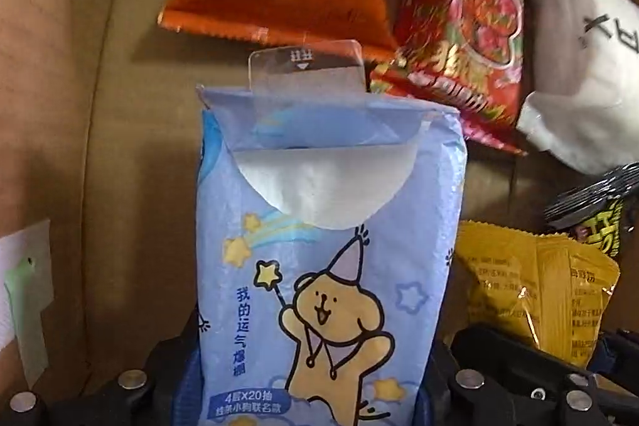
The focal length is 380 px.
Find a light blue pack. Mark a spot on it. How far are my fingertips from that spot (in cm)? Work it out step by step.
Where the fingertips would meet: at (297, 304), depth ≈ 13.1 cm
Light blue pack: at (327, 209), depth ≈ 8.2 cm
Forward = object depth - fingertip depth = 8.2 - 13.1 = -4.9 cm
Right of the fingertips ≈ 0.7 cm
Down from the fingertips ≈ -3.4 cm
Total distance = √(forward² + right² + down²) = √((-4.9)² + 0.7² + (-3.4)²) = 6.0 cm
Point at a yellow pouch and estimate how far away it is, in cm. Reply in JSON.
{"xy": [540, 288], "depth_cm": 11.0}
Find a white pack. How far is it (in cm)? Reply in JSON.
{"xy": [603, 107], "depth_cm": 12.0}
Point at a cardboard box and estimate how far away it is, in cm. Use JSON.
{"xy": [31, 93], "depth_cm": 8.4}
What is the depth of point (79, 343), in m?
0.132
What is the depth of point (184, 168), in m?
0.141
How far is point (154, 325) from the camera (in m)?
0.146
